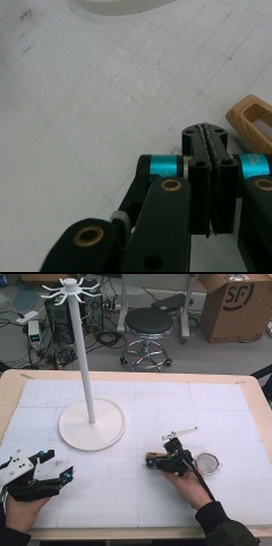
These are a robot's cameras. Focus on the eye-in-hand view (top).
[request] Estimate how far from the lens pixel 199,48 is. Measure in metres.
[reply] 0.133 metres or so.
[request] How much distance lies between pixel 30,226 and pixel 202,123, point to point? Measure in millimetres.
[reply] About 113 millimetres apart.
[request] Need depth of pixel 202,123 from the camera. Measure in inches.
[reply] 4.4 inches.
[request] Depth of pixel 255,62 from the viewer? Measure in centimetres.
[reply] That's 11.1 centimetres.
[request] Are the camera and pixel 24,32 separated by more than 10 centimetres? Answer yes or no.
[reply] yes
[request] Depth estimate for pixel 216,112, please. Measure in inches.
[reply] Pixel 216,112 sits about 4.4 inches away.
